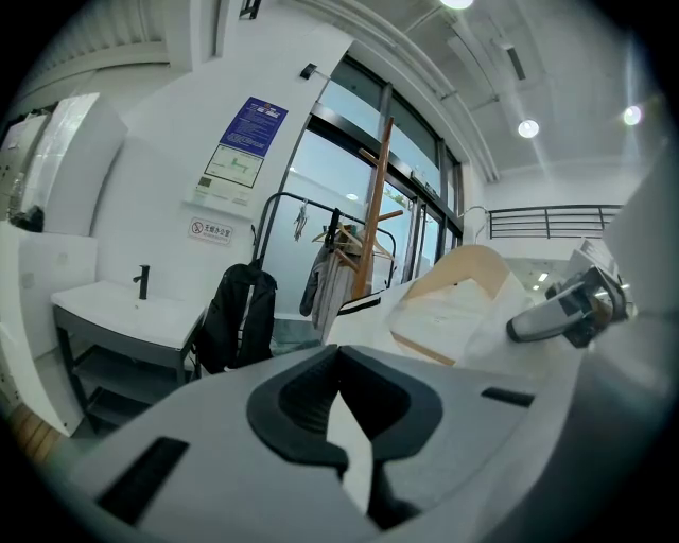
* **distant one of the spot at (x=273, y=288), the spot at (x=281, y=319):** the spot at (x=281, y=319)
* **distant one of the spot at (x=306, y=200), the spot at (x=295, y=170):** the spot at (x=295, y=170)
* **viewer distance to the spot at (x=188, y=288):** 707 millimeters
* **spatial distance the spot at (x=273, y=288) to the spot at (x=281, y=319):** 641 millimeters
